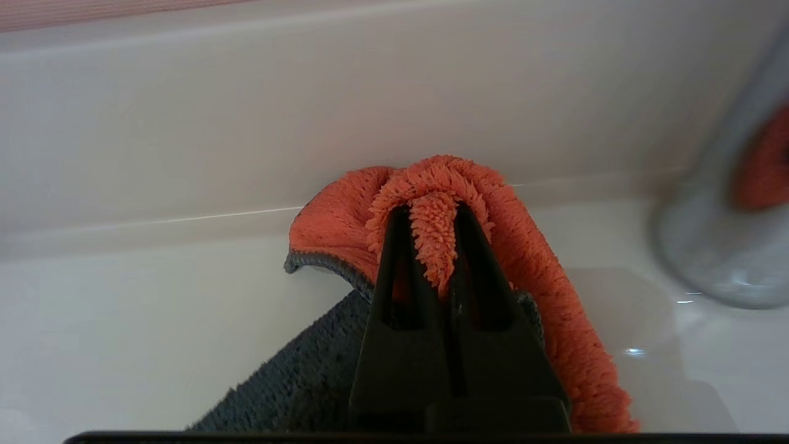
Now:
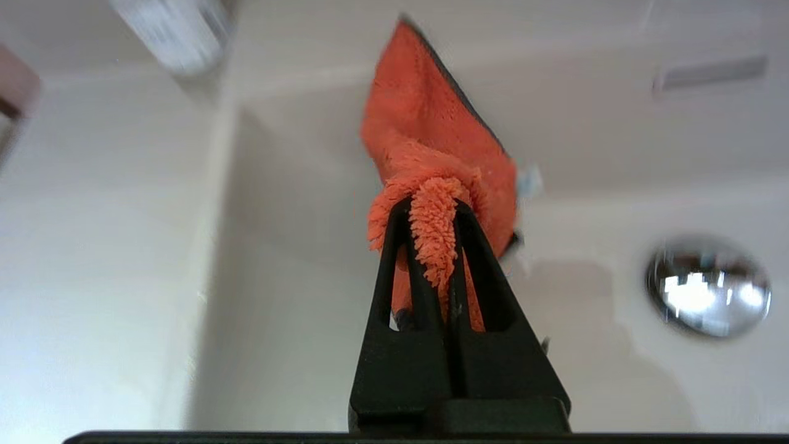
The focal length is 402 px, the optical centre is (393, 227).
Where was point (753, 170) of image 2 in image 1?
out of view
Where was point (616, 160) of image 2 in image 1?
out of view
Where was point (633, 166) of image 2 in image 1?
out of view
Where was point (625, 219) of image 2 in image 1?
out of view
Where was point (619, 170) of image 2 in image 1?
out of view
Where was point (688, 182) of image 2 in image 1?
out of view
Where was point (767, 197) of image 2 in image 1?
out of view
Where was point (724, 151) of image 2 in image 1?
out of view
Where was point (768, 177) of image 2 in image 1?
out of view
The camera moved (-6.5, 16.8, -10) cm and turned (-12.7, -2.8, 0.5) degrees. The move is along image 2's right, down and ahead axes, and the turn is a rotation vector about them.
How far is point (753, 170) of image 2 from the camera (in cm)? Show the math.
In image 1: out of view, so can't triangulate
Depth ≈ 26.6 cm
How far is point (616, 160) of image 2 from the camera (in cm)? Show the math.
In image 1: out of view, so can't triangulate
Depth ≈ 27.8 cm
